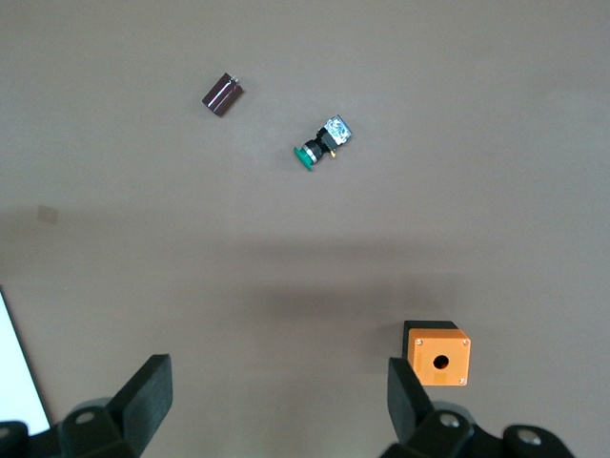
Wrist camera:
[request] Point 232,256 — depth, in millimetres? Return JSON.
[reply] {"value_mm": 555}
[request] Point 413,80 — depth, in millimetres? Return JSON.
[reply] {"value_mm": 512}
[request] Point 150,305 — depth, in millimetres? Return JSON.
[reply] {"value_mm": 569}
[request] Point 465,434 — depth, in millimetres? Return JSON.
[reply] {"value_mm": 98}
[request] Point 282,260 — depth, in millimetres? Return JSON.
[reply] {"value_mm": 555}
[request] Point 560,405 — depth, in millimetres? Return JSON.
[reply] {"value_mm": 586}
